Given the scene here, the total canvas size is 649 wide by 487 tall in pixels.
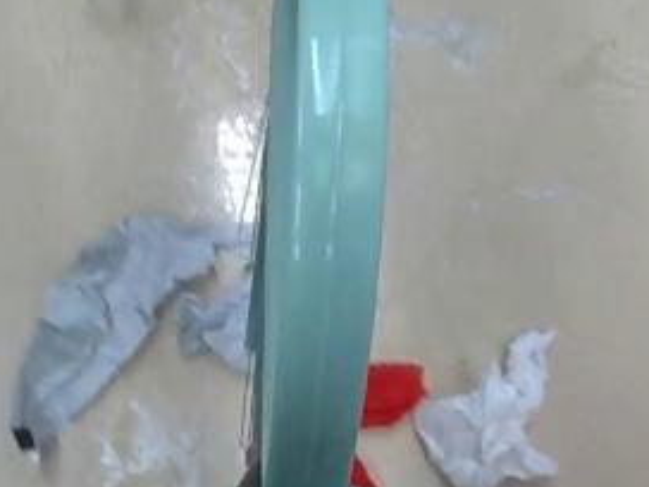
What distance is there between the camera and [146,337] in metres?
0.406

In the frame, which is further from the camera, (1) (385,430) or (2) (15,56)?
(2) (15,56)

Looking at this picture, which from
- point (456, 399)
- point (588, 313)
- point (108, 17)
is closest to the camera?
point (456, 399)

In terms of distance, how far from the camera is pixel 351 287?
10.1cm

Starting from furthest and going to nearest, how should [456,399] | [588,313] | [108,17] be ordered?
[108,17] > [588,313] > [456,399]

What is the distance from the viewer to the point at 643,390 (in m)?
0.413

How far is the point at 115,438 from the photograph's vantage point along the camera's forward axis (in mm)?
391

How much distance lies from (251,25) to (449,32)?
3.68 inches

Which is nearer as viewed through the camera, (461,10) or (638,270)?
(638,270)

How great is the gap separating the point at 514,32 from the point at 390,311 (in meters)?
0.151

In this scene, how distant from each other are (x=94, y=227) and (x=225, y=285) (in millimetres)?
64

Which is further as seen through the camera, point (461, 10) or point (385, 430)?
point (461, 10)

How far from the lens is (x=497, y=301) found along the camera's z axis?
421 millimetres

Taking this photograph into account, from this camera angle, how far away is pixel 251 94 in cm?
44.4

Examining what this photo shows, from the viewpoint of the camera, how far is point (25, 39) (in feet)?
1.462

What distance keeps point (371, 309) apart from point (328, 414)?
1.3cm

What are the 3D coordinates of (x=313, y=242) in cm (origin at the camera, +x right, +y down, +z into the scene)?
(-0.1, 0.0, 9.9)

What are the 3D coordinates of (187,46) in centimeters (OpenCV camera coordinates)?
(-6.4, -9.0, 45.0)

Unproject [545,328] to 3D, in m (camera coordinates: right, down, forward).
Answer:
(0.098, 0.038, 0.419)

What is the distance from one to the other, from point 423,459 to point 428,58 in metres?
0.188

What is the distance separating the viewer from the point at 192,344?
403mm

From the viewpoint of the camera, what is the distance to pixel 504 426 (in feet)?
1.245

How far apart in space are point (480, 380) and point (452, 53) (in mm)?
156
